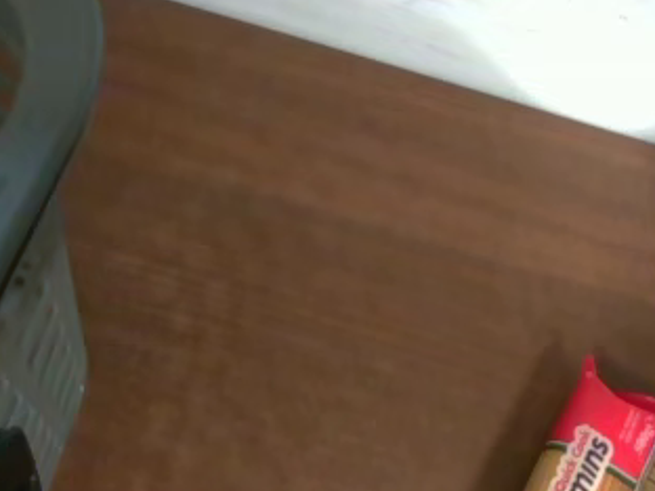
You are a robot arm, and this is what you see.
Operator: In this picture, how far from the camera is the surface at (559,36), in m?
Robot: 0.493
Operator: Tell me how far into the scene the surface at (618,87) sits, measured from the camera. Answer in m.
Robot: 0.517
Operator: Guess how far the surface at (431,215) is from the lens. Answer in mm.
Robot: 500
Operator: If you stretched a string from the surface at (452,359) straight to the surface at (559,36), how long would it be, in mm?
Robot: 253
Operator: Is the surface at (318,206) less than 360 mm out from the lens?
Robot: no
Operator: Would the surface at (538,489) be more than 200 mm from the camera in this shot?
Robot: yes
